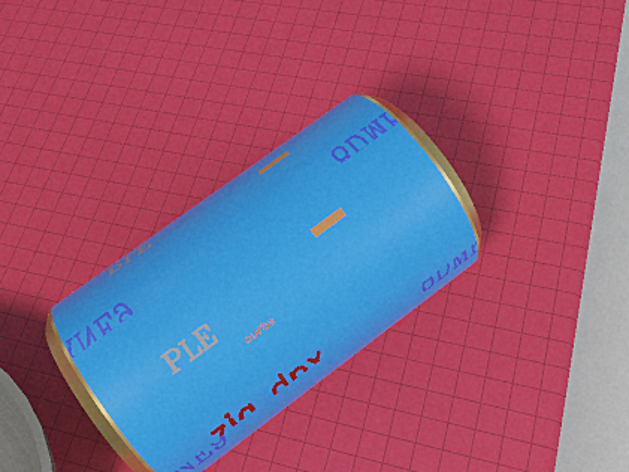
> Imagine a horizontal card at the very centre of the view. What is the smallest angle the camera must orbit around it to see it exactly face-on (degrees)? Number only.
26
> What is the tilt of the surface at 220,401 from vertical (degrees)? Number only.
33
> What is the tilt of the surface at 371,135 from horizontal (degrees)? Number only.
7
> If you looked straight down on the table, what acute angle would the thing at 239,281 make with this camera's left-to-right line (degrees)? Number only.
36
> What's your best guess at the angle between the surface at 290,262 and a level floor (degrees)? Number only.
22
